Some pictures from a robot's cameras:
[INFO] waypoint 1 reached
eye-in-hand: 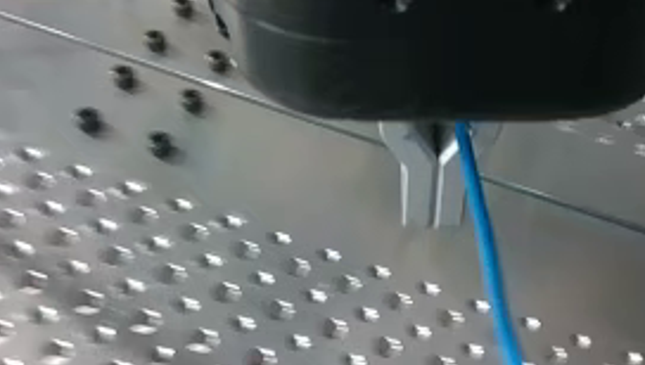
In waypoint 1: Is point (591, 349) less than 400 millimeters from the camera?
yes
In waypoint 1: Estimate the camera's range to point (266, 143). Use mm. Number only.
310
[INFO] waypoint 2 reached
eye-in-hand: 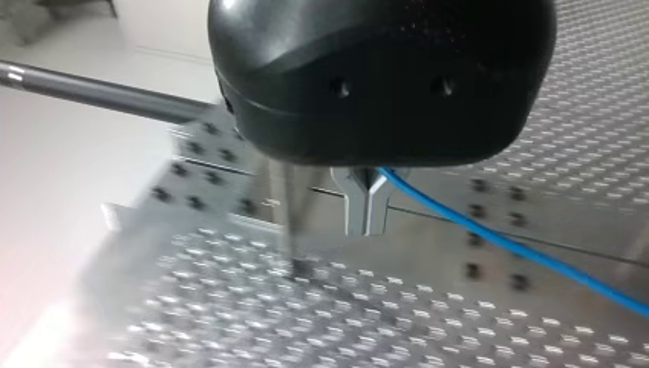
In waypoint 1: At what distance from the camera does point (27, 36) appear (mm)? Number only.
330
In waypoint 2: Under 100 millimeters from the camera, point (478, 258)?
no
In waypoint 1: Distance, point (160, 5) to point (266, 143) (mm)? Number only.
104
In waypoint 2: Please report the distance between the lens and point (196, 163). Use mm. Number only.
398
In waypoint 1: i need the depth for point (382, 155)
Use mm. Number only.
317
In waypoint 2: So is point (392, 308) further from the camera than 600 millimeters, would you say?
no
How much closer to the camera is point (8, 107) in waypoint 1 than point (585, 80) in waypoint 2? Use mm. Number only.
213
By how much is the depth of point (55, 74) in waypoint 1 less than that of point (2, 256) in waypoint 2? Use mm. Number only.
874
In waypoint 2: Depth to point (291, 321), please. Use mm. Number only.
295
